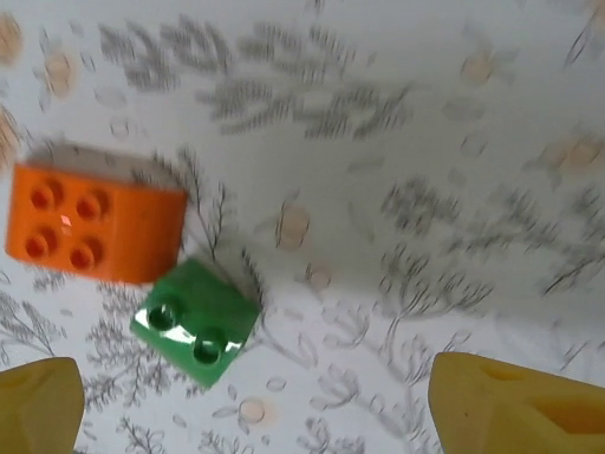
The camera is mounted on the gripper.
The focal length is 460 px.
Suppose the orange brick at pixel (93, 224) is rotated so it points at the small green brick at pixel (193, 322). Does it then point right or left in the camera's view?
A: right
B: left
A
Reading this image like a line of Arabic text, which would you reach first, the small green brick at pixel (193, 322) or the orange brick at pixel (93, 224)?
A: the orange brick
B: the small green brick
B
